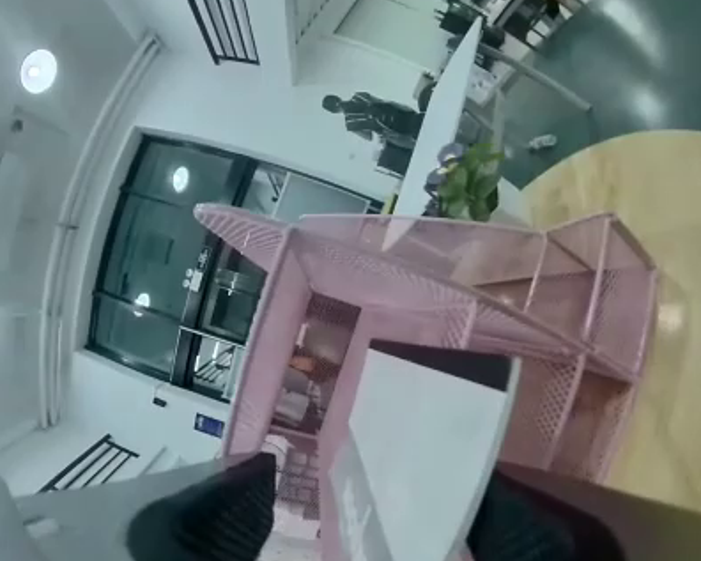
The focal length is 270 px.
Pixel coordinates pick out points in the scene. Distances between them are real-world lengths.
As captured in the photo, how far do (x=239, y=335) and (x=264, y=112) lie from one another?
10.244 ft

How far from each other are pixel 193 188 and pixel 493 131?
3.90 m

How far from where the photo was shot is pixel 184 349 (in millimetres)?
3514

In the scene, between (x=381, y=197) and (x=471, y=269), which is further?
(x=381, y=197)

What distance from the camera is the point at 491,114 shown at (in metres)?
1.16

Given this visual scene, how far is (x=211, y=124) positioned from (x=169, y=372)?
362.4 cm

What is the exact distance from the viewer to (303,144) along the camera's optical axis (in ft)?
11.43

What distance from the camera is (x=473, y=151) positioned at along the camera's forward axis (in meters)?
0.29

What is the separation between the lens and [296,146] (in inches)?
136.78

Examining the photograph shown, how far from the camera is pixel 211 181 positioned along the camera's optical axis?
11.988 ft

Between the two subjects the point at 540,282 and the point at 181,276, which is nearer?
the point at 540,282

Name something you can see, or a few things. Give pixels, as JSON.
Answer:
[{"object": "notebook", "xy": [416, 461]}]

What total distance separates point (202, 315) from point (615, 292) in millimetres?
4172

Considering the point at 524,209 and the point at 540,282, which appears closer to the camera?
the point at 540,282

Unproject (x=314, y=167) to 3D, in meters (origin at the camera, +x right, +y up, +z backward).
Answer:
(-0.481, 1.503, -3.493)

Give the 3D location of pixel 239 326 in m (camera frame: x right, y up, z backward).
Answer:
(-1.578, -0.619, -3.627)

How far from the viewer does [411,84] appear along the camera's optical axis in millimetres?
3627

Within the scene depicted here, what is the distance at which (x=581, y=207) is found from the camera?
234 mm
